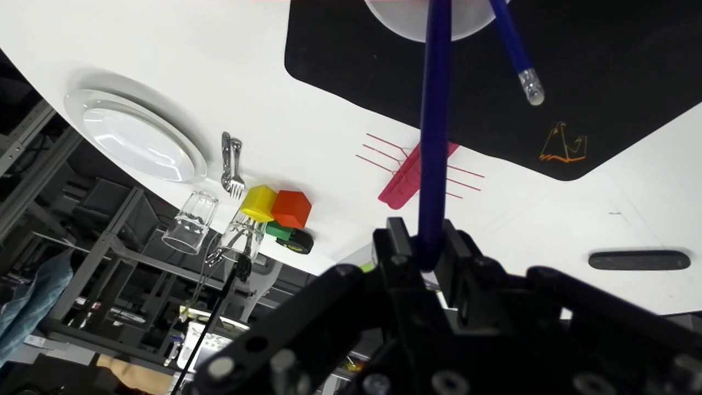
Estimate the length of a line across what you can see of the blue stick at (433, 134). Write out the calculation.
Real span ≈ 1.0 cm
Edge pixels: (420, 134), (447, 135)
Apparent span = sqrt((447 - 420)^2 + (135 - 134)^2) = 27 px
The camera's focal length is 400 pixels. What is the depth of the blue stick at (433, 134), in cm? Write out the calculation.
Depth = focal length * real span / apparent span = 400 * 1.0 / 27 = 14.8 cm
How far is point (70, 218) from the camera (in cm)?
333.0
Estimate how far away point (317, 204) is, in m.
0.736
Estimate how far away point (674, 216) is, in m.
0.485
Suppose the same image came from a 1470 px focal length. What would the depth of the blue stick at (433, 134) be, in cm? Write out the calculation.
Depth = focal length * real span / apparent span = 1470 * 1.0 / 27 = 54.4 cm
